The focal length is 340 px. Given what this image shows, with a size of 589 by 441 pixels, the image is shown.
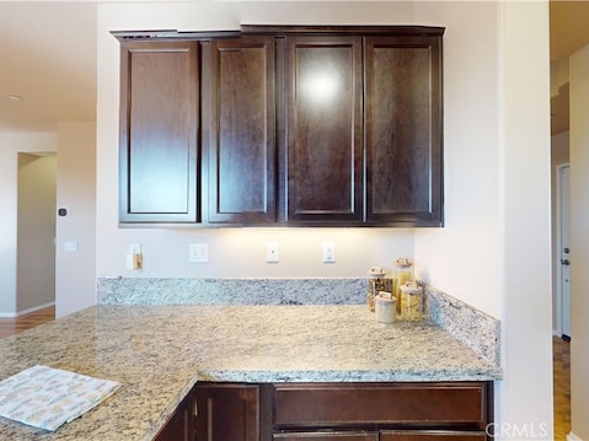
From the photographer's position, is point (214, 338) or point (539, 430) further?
point (214, 338)

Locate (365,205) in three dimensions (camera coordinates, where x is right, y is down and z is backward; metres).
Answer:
(0.34, -0.07, -1.59)

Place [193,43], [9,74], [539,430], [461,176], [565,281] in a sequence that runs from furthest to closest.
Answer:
1. [565,281]
2. [9,74]
3. [193,43]
4. [461,176]
5. [539,430]

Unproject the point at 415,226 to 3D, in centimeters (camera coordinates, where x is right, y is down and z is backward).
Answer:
(57, 3, -158)

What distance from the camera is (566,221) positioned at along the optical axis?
3.97 meters

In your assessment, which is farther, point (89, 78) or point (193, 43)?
point (89, 78)

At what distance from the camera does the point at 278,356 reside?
48.6 inches

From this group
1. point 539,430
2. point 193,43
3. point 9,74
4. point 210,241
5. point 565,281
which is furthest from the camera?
point 565,281

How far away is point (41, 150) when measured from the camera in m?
5.15

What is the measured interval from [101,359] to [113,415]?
1.37 feet

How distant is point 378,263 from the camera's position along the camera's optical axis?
194 centimetres

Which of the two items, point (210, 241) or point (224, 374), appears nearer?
point (224, 374)

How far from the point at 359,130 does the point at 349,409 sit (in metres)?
1.16

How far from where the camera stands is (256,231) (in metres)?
1.97

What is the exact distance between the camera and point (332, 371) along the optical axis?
3.70 feet

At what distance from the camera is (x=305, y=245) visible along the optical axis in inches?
77.1

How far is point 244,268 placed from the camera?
1981 mm

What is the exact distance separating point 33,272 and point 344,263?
18.3ft

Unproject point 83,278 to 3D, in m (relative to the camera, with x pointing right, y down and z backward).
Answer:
(-2.68, 0.73, -4.46)

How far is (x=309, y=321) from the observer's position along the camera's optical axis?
1.65 m

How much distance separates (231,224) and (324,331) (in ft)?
2.17

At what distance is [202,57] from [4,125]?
4.64 meters

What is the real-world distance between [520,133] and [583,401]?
1.96 meters
